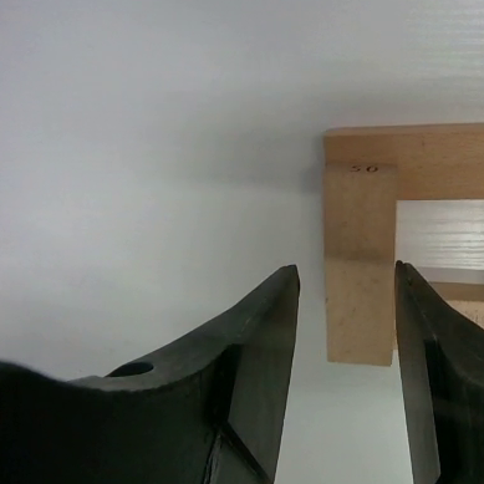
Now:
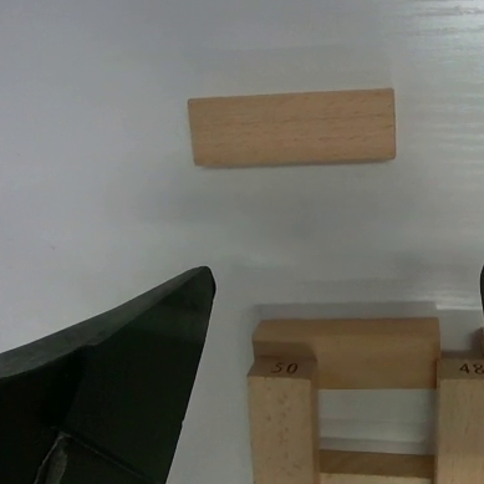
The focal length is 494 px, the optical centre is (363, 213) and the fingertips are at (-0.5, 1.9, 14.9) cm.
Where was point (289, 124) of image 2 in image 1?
out of view
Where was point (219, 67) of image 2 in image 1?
out of view
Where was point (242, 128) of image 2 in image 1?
out of view
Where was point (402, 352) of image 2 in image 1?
out of view
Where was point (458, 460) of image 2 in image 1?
out of view
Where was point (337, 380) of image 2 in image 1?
[420, 188]
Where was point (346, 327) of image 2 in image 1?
[432, 129]
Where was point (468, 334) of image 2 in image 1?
out of view
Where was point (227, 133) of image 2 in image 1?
out of view
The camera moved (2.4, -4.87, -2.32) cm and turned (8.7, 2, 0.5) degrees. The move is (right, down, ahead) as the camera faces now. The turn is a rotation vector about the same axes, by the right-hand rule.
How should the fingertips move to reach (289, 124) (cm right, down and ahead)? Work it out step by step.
Same point in image 1: out of view, so can't triangulate
Depth by eye ≈ 17.5 cm
Right of the camera = (x - centre x) * depth / focal length = (289 - 363) * 17.5 / 494 = -2.6 cm
Down from the camera = (y - centre y) * depth / focal length = (124 - 213) * 17.5 / 494 = -3.2 cm
Offset = (right, down, depth) - fingertips = (-2.6, -3.2, 17.5) - (-0.5, 1.9, 14.9) = (-2.1, -5.1, 2.6) cm
Would the fingertips close on that exact spot? no
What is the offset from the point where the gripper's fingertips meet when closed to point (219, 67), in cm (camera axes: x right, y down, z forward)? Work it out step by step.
Same point in image 1: out of view, so can't triangulate
Depth by eye ≈ 18.6 cm
Right of the camera = (x - centre x) * depth / focal length = (219 - 363) * 18.6 / 494 = -5.4 cm
Down from the camera = (y - centre y) * depth / focal length = (67 - 213) * 18.6 / 494 = -5.5 cm
Offset = (right, down, depth) - fingertips = (-5.4, -5.5, 18.6) - (-0.5, 1.9, 14.9) = (-4.9, -7.4, 3.7) cm
Would the fingertips close on that exact spot? no
